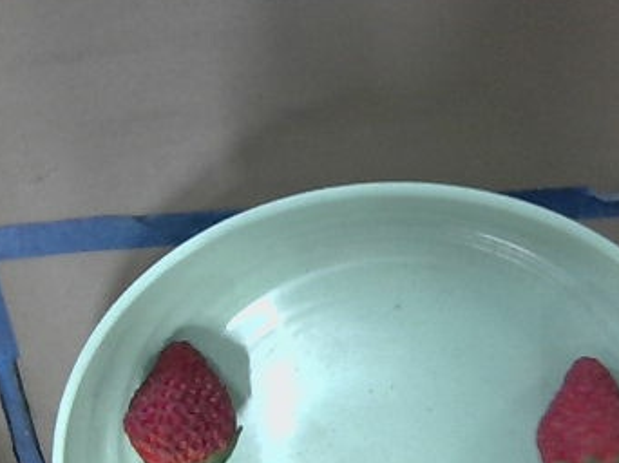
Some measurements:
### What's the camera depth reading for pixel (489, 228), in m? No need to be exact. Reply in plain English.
Estimated at 0.21 meters.

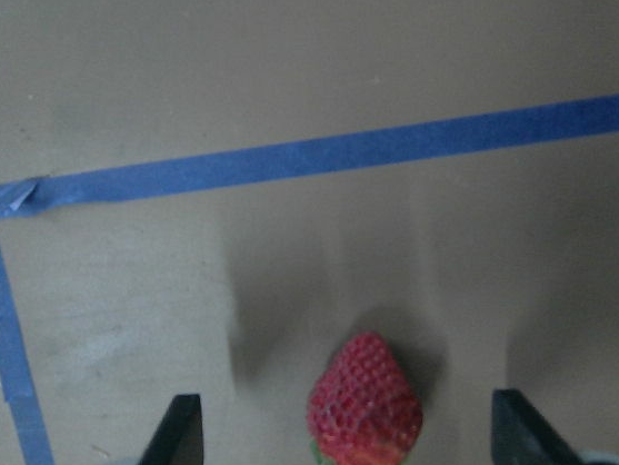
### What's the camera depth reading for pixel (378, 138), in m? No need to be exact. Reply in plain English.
Estimated at 0.14 meters.

